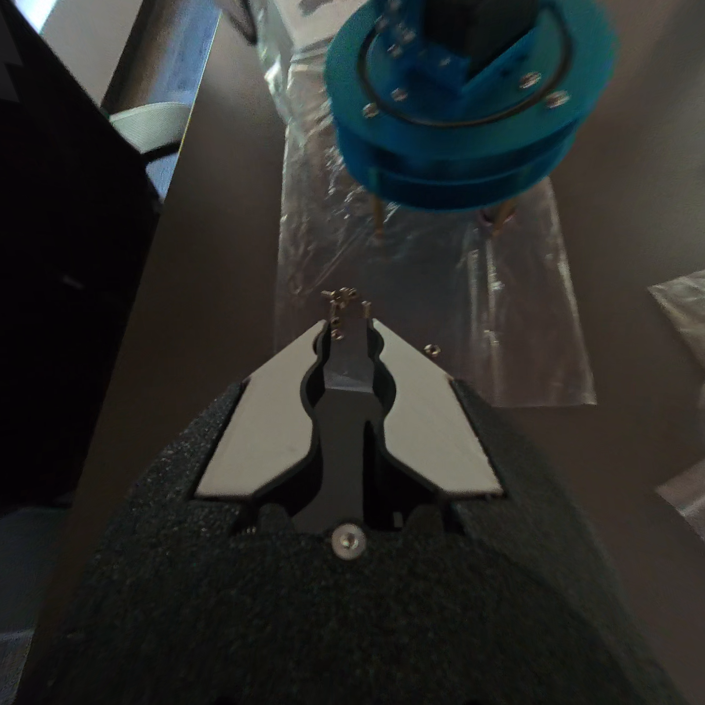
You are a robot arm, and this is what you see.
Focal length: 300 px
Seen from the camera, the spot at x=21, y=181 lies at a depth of 23.5 cm.
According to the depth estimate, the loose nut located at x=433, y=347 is 16.9 cm from the camera.
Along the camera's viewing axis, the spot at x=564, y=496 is 6.2 cm out.
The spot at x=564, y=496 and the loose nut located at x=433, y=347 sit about 11.1 cm from each other.
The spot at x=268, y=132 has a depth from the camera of 23.6 cm.
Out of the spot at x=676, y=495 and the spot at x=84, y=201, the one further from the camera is the spot at x=84, y=201.
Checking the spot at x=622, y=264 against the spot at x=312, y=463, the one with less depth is the spot at x=312, y=463.
